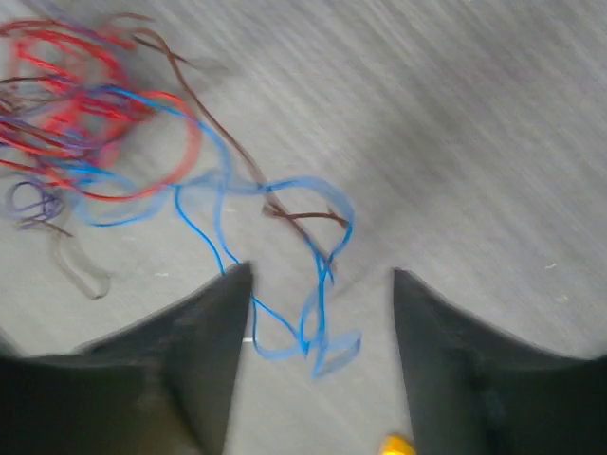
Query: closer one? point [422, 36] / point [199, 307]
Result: point [199, 307]
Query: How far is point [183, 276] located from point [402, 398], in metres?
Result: 0.177
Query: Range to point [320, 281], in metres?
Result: 0.271
